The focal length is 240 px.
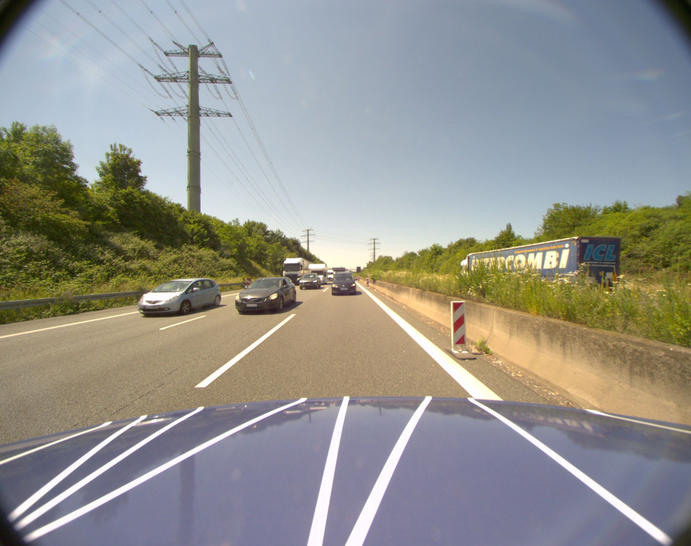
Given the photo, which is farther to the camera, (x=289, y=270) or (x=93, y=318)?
(x=289, y=270)

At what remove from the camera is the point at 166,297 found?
9.71 meters

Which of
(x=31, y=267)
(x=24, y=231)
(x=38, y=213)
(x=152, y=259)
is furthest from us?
(x=152, y=259)

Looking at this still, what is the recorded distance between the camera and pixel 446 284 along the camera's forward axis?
25.8 feet

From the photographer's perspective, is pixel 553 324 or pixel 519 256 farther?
pixel 519 256

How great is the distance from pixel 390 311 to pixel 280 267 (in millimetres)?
53014

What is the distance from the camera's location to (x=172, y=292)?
1147 centimetres

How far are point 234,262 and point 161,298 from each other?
28.9 m

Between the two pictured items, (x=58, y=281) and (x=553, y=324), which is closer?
(x=553, y=324)

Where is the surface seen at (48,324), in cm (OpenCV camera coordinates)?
(-1131, 186, 919)

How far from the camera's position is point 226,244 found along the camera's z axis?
3997 cm

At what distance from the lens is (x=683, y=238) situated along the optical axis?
1875cm

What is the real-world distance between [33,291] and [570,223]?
50.1m

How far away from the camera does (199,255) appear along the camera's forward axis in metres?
29.9

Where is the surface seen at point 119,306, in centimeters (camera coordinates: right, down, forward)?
(-1263, 172, 1350)

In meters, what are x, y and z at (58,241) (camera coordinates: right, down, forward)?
(-20.67, -2.41, 17.38)

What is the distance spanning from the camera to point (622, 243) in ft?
43.0

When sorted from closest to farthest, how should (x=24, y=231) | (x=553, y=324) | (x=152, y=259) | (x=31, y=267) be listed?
(x=553, y=324) < (x=31, y=267) < (x=24, y=231) < (x=152, y=259)

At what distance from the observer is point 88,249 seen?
17.3 metres

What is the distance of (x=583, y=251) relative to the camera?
14928 mm

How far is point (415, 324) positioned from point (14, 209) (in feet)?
74.8

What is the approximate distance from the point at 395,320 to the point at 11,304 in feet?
50.6

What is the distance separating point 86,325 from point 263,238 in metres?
50.6
